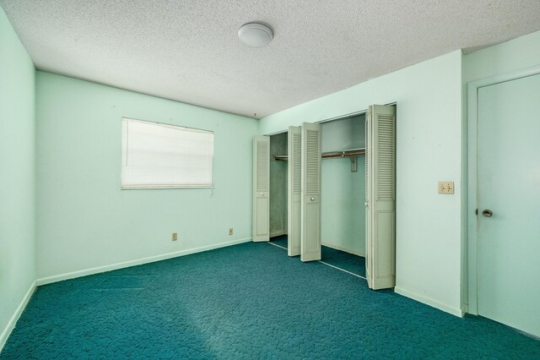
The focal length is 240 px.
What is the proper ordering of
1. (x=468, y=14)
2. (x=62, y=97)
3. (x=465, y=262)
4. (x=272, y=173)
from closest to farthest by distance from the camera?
(x=468, y=14) < (x=465, y=262) < (x=62, y=97) < (x=272, y=173)

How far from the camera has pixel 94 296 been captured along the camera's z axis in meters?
2.54

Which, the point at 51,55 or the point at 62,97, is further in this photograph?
the point at 62,97

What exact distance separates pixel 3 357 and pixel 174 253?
82.9 inches

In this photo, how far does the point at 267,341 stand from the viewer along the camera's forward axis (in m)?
1.86

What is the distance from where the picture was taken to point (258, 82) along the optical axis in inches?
121

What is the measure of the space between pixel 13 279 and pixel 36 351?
0.69 metres

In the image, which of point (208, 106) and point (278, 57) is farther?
point (208, 106)

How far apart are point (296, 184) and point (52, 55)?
3.24 m

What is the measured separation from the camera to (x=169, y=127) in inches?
149

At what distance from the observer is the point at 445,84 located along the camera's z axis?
234 centimetres

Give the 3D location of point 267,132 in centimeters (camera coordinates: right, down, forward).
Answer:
(-6, -94, 471)

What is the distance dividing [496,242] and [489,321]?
2.32ft

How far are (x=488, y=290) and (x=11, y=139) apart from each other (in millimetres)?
4387

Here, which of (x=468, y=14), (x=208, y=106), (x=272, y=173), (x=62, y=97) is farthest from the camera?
(x=272, y=173)

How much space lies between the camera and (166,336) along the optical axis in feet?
6.29

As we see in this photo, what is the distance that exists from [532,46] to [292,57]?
6.66ft

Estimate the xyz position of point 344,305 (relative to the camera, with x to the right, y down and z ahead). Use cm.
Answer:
(75, 125, 239)

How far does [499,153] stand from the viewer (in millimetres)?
2176

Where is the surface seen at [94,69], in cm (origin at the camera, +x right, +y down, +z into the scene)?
(-200, -125, 272)

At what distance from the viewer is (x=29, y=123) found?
2463 millimetres

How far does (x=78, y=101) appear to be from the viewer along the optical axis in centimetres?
300
